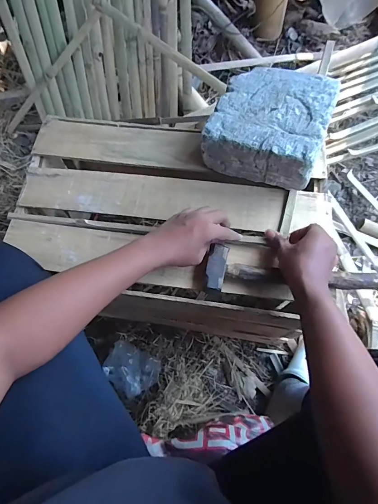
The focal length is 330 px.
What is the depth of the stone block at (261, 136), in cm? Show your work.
Edge pixels: (208, 118), (323, 147)
Actual size ≈ 21.5 cm
Size in the image = √((323 - 208)² + (147 - 118)²) = 119 px
Depth = focal length · actual size / size in the image = 330 · 21.5 / 119 = 59.6 cm
